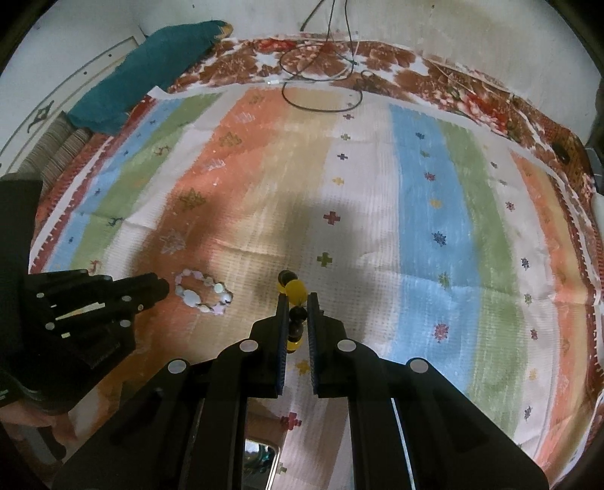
Estimate depth: the surface at (310, 446). Answer in mm. Just the number. -> 159
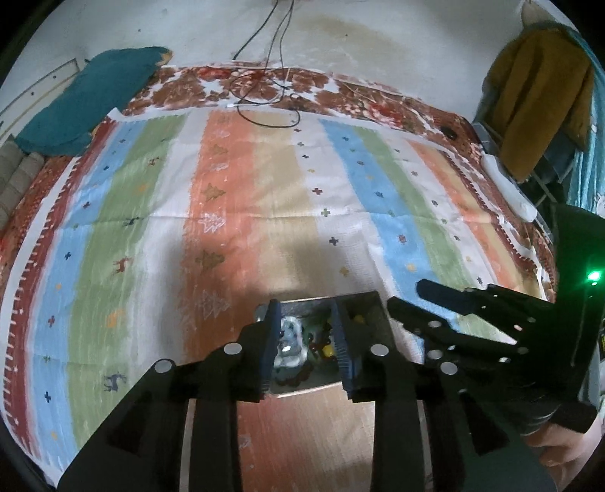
Estimate depth: the surface at (145, 255). Answer in mm. Just the number. -> 271
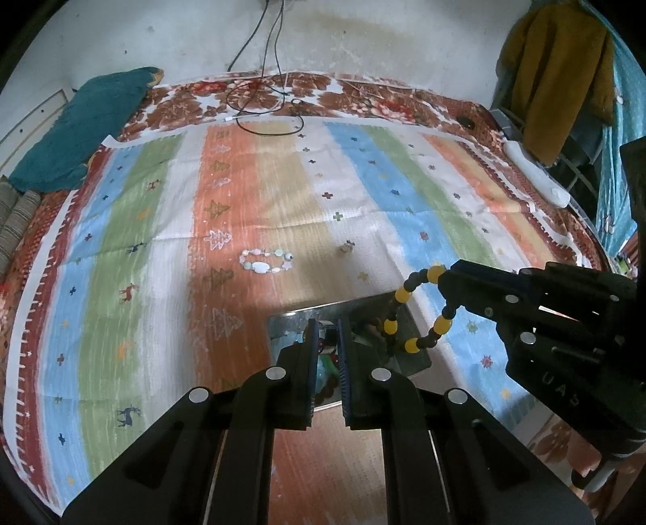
Estimate depth: the surface at (221, 162). Answer in mm. Just the number. -> 441
